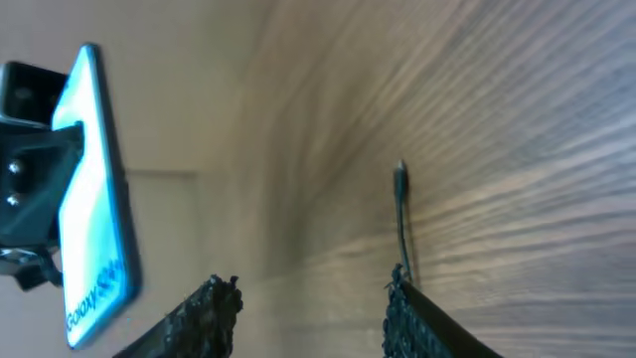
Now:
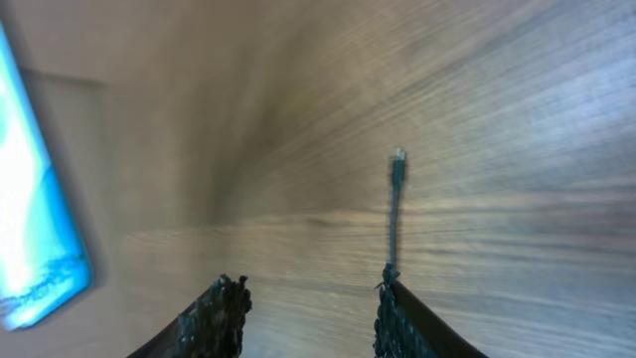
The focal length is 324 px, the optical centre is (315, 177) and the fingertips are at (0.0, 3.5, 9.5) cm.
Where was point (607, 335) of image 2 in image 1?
out of view
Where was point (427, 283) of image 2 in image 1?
[452, 300]
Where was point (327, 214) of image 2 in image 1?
[353, 243]
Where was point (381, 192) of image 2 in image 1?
[392, 210]
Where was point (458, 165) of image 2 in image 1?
[451, 162]
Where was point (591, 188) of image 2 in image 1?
[581, 144]
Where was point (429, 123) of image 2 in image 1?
[421, 129]
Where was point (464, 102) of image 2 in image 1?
[444, 100]
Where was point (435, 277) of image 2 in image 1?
[458, 291]
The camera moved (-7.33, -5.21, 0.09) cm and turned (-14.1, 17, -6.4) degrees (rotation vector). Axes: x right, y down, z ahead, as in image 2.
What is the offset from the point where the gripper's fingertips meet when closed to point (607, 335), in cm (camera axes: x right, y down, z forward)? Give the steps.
Match in image 1: out of view, so can't triangulate
Depth ≈ 18.4 cm
Right of the camera ≈ 16.8 cm
Down from the camera ≈ 9.1 cm
From the fingertips = (right, down, depth) - fingertips = (16.8, 9.1, 18.4) - (0.0, 3.5, 9.5) = (16.8, 5.6, 8.9) cm
Between the fingers? no
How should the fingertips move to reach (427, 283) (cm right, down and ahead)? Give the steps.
Match in image 1: (452, 300)
Lens distortion: small
With the camera's turn undone = (452, 300) rotated by (14.1, -17, 6.4) degrees = (335, 217)
Disparity in x = 335 - 427 = -92 px
Pixels from centre = 335 - 315 = 20 px
Depth = (focal length * move right - pixels from centre * move ahead) / disparity = (324 * (-7.33) - 20 * 0.09) / (-92) = (-2374.92 - 1.8) / (-92) = -2376.72 / (-92) = 25.8 cm
Right of the camera ≈ 9.1 cm
Down from the camera ≈ 8.5 cm
From the fingertips = (right, down, depth) - fingertips = (9.1, 8.5, 25.8) - (0.0, 3.5, 9.5) = (9.1, 5.0, 16.3) cm
Between the fingers? no
